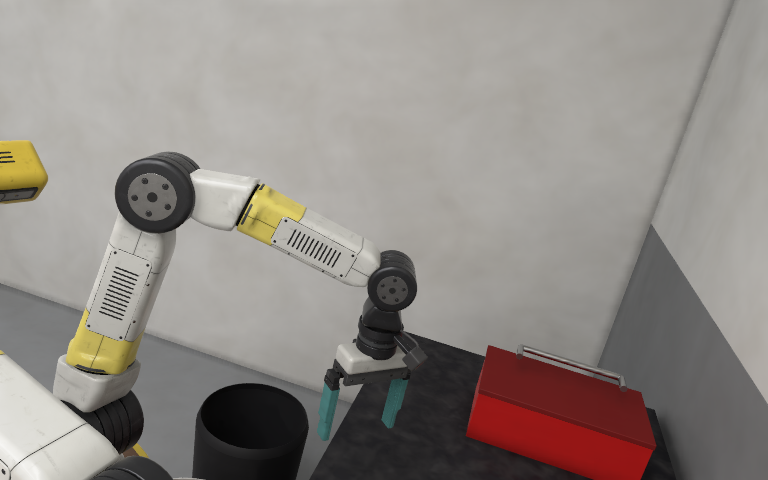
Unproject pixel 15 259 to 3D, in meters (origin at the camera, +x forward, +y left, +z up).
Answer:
(3.279, 2.000, -0.106)

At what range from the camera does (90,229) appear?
309.9cm

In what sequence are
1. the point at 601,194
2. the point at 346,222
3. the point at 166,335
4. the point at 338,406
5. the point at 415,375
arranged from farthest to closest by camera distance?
the point at 166,335 → the point at 338,406 → the point at 346,222 → the point at 601,194 → the point at 415,375

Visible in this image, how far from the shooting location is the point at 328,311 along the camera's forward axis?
2882mm

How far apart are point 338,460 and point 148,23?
2.269 m

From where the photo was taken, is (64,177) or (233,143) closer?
(233,143)

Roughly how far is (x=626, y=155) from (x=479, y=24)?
2.522 ft

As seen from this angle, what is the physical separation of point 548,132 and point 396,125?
62.2cm

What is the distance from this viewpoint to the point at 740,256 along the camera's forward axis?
57.14 inches

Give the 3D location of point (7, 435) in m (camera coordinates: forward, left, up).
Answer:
(0.420, 0.262, -0.136)

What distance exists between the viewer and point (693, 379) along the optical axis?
152.1 centimetres

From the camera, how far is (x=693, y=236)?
1.839 m

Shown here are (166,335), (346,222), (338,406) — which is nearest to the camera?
(346,222)

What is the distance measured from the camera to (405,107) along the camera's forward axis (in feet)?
8.277

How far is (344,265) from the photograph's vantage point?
2.809ft

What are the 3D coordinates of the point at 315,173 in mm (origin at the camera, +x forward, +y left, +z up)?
(2705, 307, 298)

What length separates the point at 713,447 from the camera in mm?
1305

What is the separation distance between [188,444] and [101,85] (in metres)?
1.698

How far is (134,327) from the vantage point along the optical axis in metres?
0.857

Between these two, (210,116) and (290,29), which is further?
(210,116)

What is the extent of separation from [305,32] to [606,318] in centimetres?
175.1

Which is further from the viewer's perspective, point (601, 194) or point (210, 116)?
point (210, 116)

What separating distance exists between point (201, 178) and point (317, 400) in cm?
231.2
